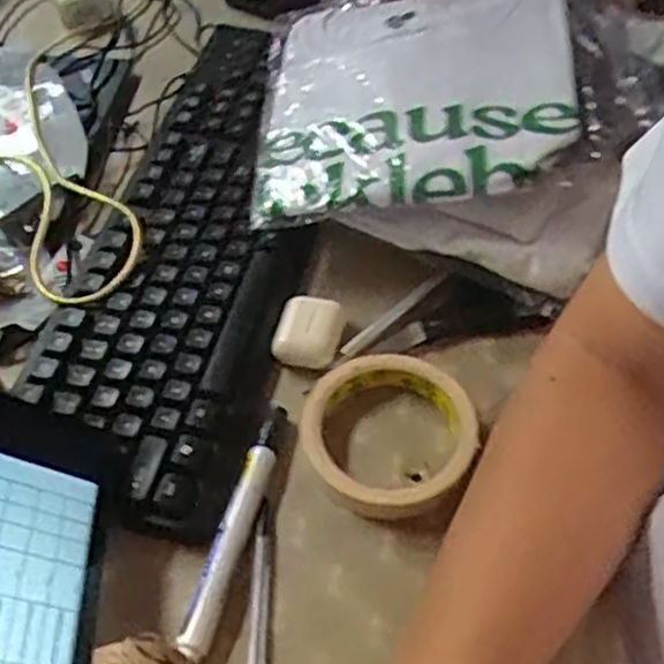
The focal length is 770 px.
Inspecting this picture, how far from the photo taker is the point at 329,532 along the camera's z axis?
1.352ft

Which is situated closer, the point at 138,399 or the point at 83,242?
the point at 138,399

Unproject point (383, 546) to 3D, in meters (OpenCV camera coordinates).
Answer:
(0.027, 0.112, 0.405)

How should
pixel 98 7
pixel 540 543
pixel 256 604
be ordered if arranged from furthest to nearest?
1. pixel 98 7
2. pixel 256 604
3. pixel 540 543

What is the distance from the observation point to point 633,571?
0.362 metres

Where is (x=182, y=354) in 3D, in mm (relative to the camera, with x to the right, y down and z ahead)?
(-89, 13, 456)

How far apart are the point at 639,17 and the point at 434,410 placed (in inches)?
13.53

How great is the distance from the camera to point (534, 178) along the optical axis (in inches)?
18.12

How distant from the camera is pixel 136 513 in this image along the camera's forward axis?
401 mm

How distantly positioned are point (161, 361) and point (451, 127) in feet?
0.747

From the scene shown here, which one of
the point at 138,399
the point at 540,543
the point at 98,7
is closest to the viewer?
the point at 540,543

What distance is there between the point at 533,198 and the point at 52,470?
0.317 metres

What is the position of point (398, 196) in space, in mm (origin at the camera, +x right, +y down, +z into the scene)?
(41, -83, 475)

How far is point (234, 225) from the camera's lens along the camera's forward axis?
0.520 metres

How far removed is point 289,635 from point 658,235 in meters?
0.252

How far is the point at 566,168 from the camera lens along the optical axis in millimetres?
472

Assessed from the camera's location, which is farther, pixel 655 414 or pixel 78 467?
pixel 78 467

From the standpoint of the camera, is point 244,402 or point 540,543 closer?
point 540,543

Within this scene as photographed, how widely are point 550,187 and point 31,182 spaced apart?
13.70 inches

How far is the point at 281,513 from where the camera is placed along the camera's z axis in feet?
1.365

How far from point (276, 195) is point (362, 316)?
0.095 m

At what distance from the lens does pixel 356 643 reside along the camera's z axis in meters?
0.373

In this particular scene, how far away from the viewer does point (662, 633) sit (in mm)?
359
